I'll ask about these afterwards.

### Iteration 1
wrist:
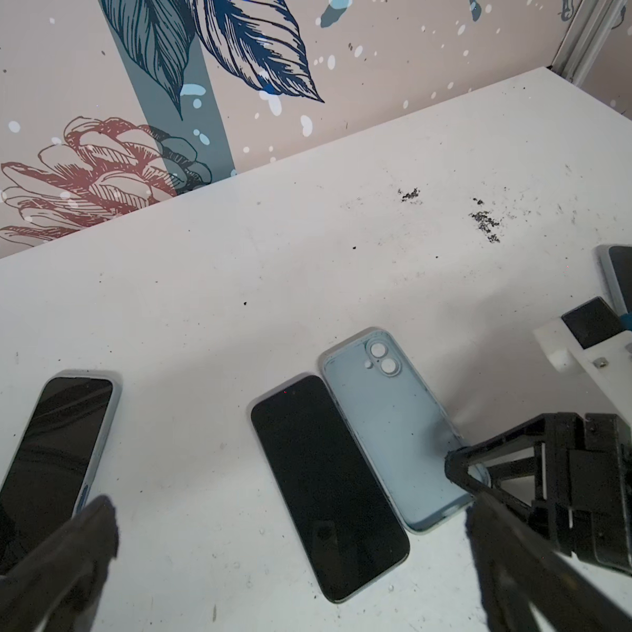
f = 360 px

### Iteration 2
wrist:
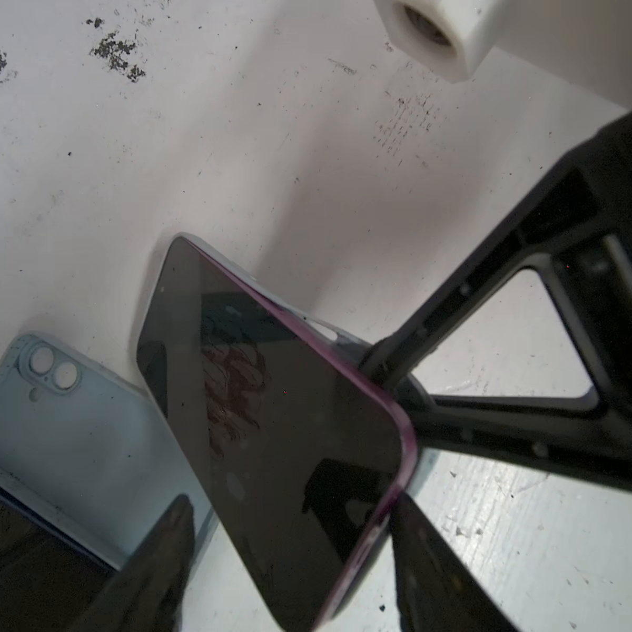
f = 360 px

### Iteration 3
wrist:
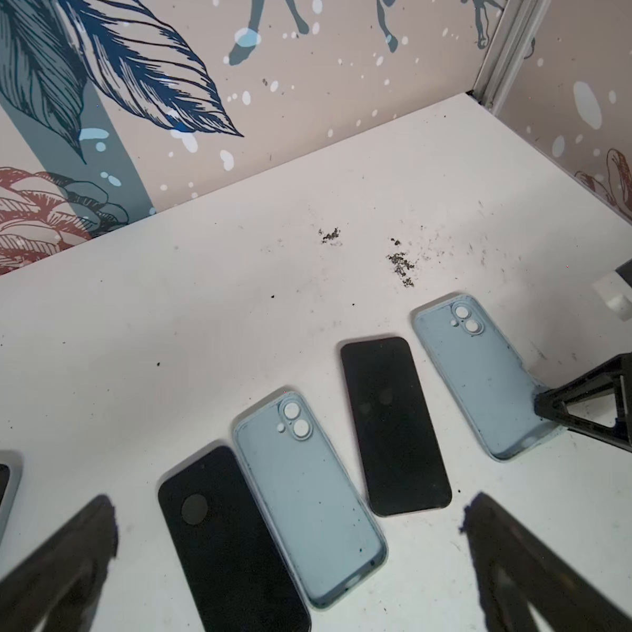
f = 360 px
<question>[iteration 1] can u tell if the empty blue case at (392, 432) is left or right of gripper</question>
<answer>Right for the empty blue case at (392, 432).</answer>
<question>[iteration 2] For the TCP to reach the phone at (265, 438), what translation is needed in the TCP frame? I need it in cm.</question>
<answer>It needs 0.6 cm to the left, 0.2 cm up and 2.3 cm forward.</answer>
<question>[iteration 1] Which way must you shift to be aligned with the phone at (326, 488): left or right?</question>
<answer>My answer: right.</answer>
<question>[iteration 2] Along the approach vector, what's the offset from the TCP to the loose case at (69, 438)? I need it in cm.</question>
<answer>It's 8.9 cm.</answer>
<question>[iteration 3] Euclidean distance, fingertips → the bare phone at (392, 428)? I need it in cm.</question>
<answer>It measures 25.8 cm.</answer>
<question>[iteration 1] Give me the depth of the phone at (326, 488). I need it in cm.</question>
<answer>The phone at (326, 488) sits about 28.0 cm away.</answer>
